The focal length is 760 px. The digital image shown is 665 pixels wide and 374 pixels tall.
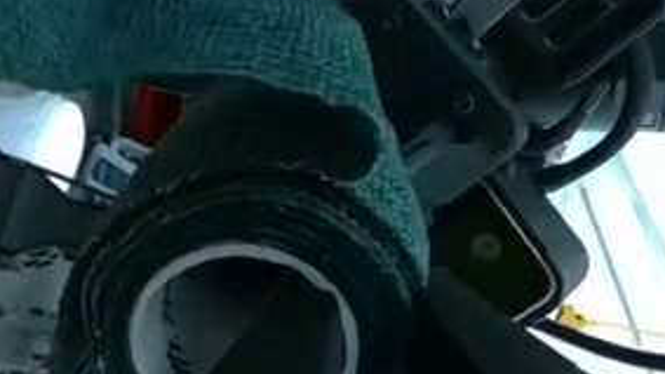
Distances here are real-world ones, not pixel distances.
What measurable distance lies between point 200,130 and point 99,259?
2.2 centimetres

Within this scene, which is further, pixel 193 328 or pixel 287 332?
pixel 193 328

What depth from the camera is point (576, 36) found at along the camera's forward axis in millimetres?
189

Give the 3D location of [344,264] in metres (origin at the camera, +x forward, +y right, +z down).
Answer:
(0.095, 0.001, 0.010)

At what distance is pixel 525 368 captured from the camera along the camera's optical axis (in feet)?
0.244

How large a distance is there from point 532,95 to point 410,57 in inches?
1.57

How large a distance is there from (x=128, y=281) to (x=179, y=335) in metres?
0.016

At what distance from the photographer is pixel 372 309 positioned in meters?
0.095

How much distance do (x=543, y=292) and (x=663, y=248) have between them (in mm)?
3714

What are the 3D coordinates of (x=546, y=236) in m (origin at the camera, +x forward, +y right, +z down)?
(0.234, 0.065, 0.015)

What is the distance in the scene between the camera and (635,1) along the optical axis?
183mm

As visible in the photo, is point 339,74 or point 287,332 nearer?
point 287,332

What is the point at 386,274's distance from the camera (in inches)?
3.69

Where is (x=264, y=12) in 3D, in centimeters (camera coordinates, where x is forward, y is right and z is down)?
(10.5, -1.0, -2.4)

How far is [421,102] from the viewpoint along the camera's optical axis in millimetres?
181

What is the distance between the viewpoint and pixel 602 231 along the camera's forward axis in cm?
400.9

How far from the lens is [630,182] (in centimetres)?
395.9

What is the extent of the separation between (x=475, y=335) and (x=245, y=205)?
0.032 meters

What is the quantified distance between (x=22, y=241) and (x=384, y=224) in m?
0.507

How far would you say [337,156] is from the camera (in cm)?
9.9
